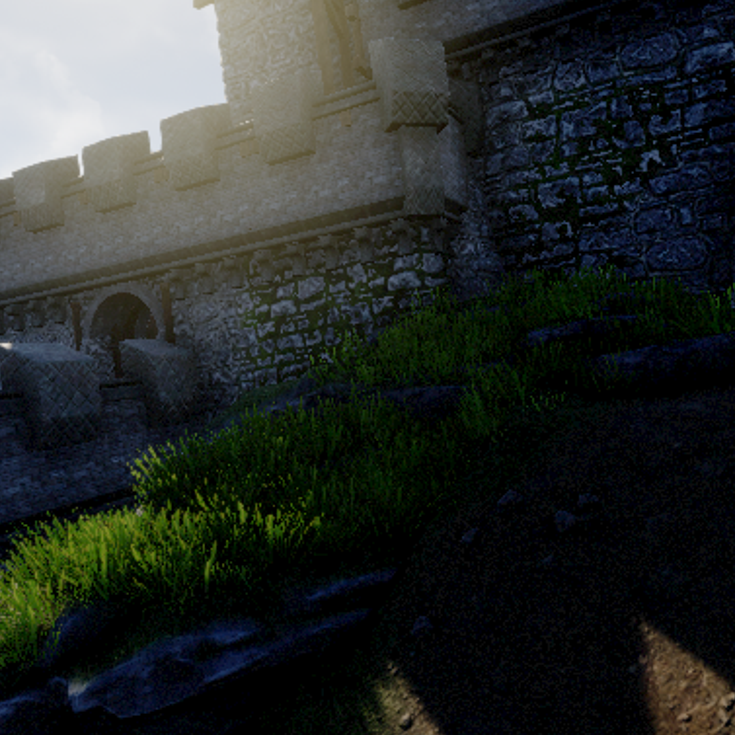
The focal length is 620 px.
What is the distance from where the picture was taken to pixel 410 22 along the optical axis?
16661mm

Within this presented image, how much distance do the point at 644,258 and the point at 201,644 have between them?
12838mm

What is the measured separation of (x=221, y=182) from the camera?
54.6ft

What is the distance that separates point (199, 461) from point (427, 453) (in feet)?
10.9

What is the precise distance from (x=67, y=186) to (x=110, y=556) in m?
15.5

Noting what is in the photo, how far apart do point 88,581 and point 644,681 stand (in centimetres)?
561

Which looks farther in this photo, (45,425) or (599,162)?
(599,162)

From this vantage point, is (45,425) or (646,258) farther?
(646,258)

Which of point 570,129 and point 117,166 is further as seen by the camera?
point 117,166

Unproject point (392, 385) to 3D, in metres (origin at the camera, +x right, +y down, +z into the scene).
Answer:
(0.52, 0.28, 11.40)

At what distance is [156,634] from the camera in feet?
21.7

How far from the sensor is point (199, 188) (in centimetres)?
1700

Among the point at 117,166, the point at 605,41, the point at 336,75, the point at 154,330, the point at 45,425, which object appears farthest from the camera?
the point at 154,330

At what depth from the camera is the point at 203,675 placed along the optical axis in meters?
6.48

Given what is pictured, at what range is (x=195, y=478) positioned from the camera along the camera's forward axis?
9008 mm

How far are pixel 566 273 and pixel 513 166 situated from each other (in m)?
3.21

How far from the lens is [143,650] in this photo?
21.3ft

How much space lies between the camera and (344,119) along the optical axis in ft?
48.1

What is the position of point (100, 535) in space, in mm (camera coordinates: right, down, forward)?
(-2814, 1771, 7145)

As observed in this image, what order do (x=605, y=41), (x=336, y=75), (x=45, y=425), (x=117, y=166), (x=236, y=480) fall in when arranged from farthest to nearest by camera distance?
(x=336, y=75), (x=117, y=166), (x=605, y=41), (x=45, y=425), (x=236, y=480)

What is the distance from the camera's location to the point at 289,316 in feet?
53.9

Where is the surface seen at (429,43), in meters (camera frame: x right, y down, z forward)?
(1.45, -7.31, 13.62)

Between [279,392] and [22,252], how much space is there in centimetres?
1225
